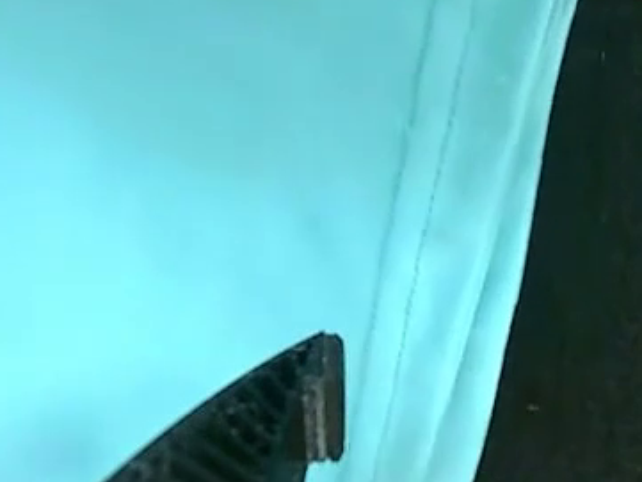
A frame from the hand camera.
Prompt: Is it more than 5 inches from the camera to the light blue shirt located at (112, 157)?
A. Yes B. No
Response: A.

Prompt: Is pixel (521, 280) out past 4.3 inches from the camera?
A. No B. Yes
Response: B.

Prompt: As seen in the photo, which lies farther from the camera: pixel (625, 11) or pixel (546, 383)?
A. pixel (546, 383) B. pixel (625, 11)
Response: A.

